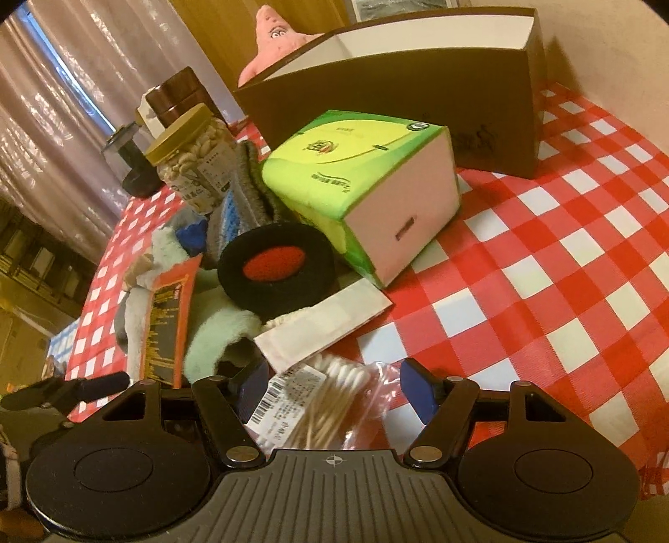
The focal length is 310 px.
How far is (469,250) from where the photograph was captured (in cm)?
21.0

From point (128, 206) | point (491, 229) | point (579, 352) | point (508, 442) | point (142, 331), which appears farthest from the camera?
point (128, 206)

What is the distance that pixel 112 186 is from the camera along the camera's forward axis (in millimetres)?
1442

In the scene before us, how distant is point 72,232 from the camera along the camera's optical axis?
5.098 feet

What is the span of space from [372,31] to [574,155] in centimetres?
36.7

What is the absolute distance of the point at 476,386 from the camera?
95 millimetres

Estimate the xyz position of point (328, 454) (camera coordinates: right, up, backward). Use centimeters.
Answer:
(-0.1, -3.7, -6.3)

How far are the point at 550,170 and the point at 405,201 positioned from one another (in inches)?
6.38

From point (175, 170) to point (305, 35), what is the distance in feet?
1.275

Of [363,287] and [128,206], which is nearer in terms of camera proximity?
[363,287]

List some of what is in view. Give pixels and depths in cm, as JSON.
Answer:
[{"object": "pink plush", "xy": [272, 37], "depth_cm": 45.7}, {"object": "open brown box", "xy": [418, 96], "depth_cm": 21.8}, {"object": "checked tablecloth", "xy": [543, 259], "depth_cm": 18.0}, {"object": "green tissue pack", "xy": [363, 183], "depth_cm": 16.3}]

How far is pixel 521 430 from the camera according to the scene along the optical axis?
64 millimetres

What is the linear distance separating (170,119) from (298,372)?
0.563 meters

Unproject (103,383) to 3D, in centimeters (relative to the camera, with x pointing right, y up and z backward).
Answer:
(-19.4, -8.0, -20.2)

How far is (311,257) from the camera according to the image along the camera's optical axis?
8.71 inches

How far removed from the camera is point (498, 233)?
0.679 feet

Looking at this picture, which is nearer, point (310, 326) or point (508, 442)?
point (508, 442)

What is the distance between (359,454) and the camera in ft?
0.207
